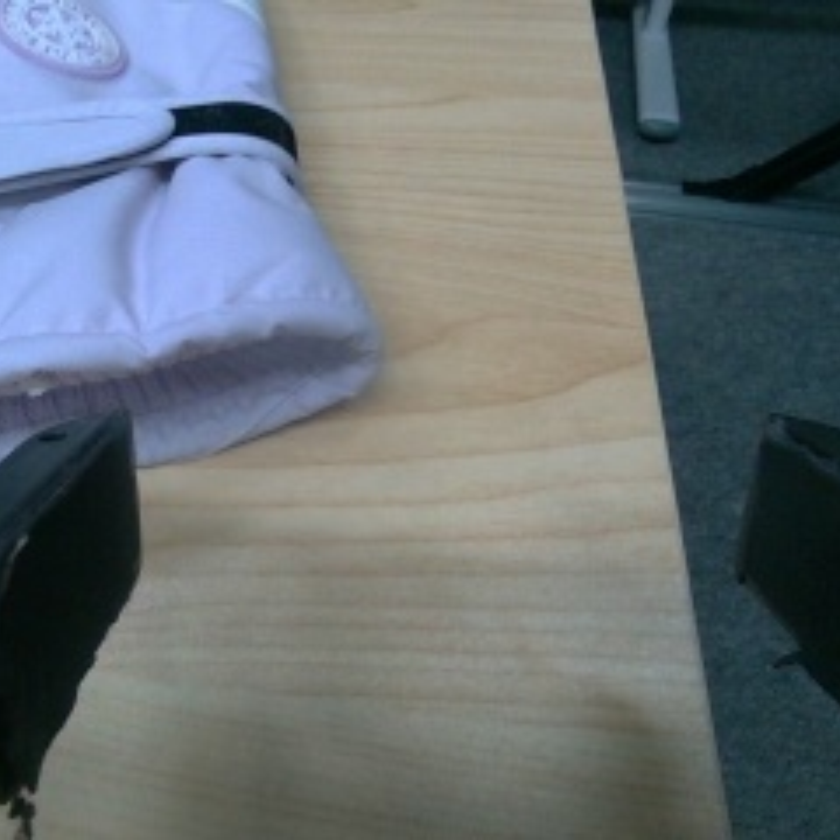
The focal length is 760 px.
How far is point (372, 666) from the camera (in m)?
0.118
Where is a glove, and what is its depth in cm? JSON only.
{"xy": [50, 260], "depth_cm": 13.2}
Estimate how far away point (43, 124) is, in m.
0.156
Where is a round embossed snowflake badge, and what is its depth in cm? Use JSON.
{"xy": [71, 43], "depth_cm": 17.2}
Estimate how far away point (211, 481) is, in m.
0.139
